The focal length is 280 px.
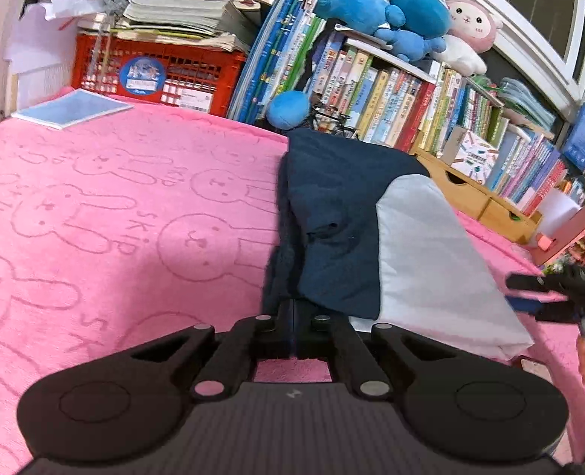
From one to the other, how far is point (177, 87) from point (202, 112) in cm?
6.9

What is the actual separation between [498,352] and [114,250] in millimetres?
294

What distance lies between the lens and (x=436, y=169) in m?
0.523

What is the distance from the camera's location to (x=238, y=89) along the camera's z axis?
0.435m

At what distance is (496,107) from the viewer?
501 mm

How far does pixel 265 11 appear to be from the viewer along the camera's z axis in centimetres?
38.0

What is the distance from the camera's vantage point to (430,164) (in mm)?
521

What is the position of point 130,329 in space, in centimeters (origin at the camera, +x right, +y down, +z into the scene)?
(-8.0, 4.5, 11.8)

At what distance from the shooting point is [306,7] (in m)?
0.363

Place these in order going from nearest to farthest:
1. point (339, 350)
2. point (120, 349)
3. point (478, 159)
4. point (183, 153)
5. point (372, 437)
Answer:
point (372, 437)
point (339, 350)
point (120, 349)
point (183, 153)
point (478, 159)

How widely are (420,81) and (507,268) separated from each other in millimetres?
400

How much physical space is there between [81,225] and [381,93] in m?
0.543

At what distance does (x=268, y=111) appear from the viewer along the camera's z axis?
1.454ft

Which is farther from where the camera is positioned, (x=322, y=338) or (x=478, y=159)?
(x=478, y=159)

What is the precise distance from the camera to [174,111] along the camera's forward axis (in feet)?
1.388

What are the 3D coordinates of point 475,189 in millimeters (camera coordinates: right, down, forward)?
(417, -109, 540)

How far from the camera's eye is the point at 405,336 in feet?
0.273

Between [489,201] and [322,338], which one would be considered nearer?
[322,338]

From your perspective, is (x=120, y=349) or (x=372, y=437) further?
(x=120, y=349)

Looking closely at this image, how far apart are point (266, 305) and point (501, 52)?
90.1 centimetres

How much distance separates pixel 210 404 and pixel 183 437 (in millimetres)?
11

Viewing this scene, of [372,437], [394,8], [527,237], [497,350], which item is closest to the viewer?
[372,437]

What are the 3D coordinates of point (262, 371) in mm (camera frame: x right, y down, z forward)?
(-15, 66, 129)
